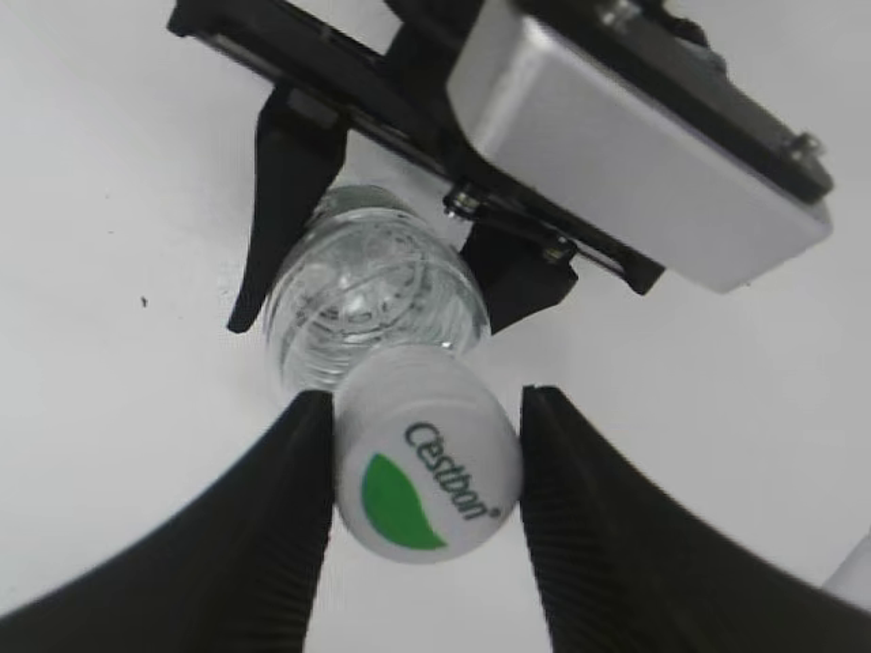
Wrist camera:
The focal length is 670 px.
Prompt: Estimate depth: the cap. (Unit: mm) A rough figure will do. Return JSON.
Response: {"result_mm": 102}

